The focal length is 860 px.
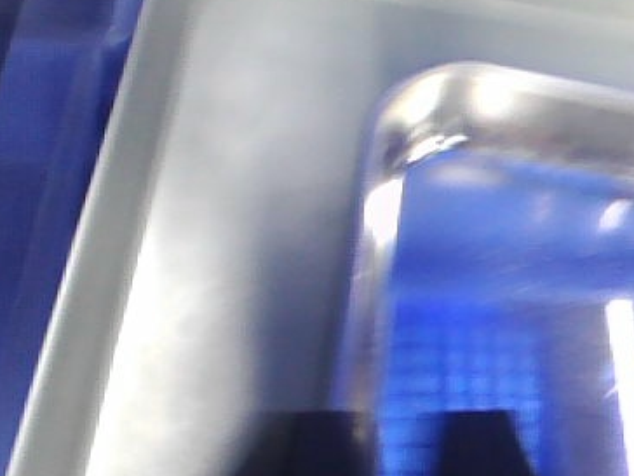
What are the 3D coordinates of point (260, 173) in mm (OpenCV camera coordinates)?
(-15, -17, 233)

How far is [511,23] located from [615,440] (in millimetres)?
126

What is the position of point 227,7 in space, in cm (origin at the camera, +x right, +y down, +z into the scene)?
(-2.6, -6.6, 24.9)

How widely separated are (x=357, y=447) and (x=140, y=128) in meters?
0.142

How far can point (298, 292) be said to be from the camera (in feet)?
0.741

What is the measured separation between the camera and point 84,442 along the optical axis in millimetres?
204

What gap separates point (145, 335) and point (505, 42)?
132 mm

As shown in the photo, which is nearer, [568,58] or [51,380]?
[51,380]

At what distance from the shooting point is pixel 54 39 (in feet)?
0.812

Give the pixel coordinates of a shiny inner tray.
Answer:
[629,360]

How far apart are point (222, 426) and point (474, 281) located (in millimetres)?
85

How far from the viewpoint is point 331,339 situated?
0.223 metres

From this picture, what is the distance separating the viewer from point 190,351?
216mm

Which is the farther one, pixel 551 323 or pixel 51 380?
pixel 551 323

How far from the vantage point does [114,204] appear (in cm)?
21.8

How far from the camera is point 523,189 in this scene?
9.74 inches

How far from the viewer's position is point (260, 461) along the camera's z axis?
0.104 metres
